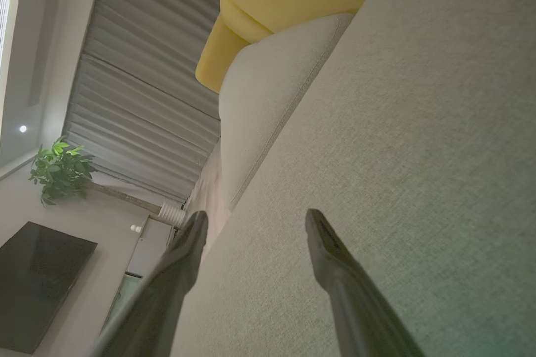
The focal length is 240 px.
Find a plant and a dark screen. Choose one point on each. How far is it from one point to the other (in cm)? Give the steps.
Plant: pixel (59, 169), depth ≈ 294.4 cm
Dark screen: pixel (15, 282), depth ≈ 200.9 cm
Gap in the image plane ≈ 113.0 cm
Depth gap = 294.4 - 200.9 = 93.5 cm
Distance = √(gap in the image plane² + depth gap²) = √(113.0² + 93.5²) = 146.7 cm
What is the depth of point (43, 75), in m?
3.016
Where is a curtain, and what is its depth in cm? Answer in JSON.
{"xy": [143, 114], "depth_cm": 354.2}
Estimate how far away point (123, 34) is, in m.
3.034
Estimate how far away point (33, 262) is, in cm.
220.6
